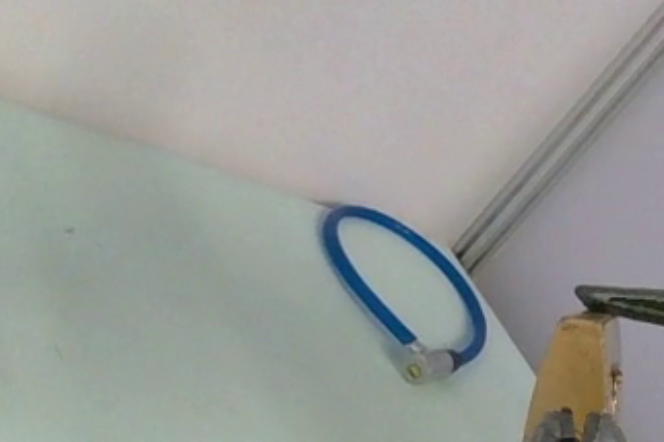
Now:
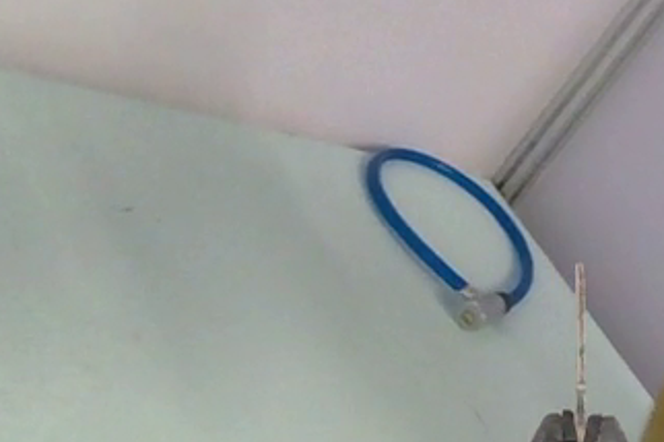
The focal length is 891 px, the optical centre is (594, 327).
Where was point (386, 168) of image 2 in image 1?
[344, 223]
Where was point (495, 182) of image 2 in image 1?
[455, 250]
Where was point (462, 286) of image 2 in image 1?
[411, 340]
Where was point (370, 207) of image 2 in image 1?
[324, 258]
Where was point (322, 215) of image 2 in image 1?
[273, 260]
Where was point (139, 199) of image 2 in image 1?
[83, 223]
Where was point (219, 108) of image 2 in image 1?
[179, 149]
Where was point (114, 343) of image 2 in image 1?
[35, 358]
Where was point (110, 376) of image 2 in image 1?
[26, 390]
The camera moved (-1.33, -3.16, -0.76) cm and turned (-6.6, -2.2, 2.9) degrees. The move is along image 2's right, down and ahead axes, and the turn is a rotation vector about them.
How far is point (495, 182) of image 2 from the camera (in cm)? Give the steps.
Same point in image 1: (455, 250)
Lens distortion: small
Corrected for the turn = (455, 250) rotated by (6.6, 2.2, -2.9) degrees = (482, 152)
Shift in y = 152 − 182 = -30 px
Pixels from centre = 152 − 327 = -175 px
Depth = (focal length × move down − pixels from centre × move ahead) ÷ shift = (891 × (-3.16) − (-175) × (-0.76)) ÷ (-30) = (-2815.56 − 133) ÷ (-30) = -2948.56 ÷ (-30) = 98.3 cm
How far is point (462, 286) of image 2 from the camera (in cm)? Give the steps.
Same point in image 1: (411, 340)
Lens distortion: small
Corrected for the turn = (411, 340) rotated by (6.6, 2.2, -2.9) degrees = (444, 246)
Shift in y = 246 − 286 = -40 px
Pixels from centre = 246 − 327 = -81 px
Depth = (focal length × move down − pixels from centre × move ahead) ÷ shift = (891 × (-3.16) − (-81) × (-0.76)) ÷ (-40) = (-2815.56 − 61.56) ÷ (-40) = -2877.12 ÷ (-40) = 71.9 cm
